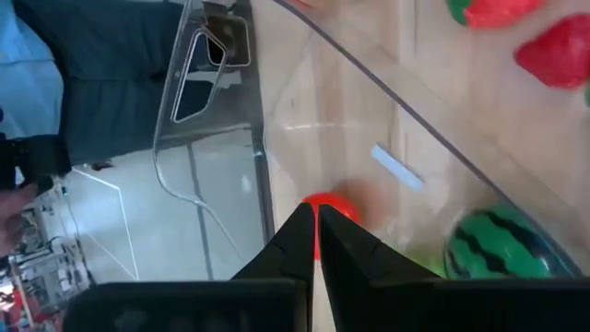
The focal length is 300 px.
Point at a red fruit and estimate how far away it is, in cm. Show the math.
Pixel: (551, 56)
Edge pixels: (552, 27), (552, 86)
Span in pixels = 86 - 27 = 59 px
Actual span ≈ 2.6 cm
Distance from the camera = focal length * actual span / span in pixels = 300 * 2.6 / 59 = 13.2 cm
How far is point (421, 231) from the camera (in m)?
0.21
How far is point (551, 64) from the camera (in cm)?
13.4
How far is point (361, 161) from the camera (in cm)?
23.6
